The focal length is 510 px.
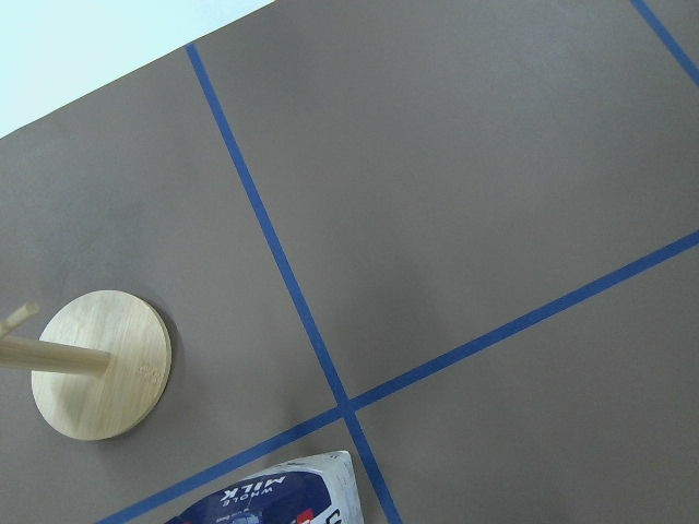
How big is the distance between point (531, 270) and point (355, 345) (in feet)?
0.52

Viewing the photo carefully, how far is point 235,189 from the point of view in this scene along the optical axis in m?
0.48

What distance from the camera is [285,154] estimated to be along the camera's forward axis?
479 millimetres

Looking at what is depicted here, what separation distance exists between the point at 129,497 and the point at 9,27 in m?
0.64

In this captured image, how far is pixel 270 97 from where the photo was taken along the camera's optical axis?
497 mm

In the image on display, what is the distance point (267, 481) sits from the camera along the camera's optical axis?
0.28 m

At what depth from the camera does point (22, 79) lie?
0.66 metres

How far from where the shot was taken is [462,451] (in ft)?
1.29

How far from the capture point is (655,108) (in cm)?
44.0

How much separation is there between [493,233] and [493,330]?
83 mm

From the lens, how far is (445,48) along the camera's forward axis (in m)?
0.48

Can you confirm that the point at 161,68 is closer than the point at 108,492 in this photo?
No

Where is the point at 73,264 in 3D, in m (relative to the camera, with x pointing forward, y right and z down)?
(0.481, -0.262, 0.000)

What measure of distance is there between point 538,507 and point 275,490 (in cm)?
22.0

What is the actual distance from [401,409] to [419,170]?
0.21 meters

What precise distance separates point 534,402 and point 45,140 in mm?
530

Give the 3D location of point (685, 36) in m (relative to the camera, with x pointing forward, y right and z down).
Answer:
(0.452, 0.301, -0.205)

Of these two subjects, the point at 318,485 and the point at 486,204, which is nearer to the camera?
the point at 318,485

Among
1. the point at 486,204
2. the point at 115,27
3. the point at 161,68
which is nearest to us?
the point at 486,204

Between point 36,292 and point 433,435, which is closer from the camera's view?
point 433,435

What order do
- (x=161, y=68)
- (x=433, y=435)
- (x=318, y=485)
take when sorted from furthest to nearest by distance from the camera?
(x=161, y=68) > (x=433, y=435) > (x=318, y=485)

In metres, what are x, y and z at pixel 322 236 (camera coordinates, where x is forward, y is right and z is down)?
(0.454, -0.024, -0.026)

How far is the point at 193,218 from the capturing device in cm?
47.6
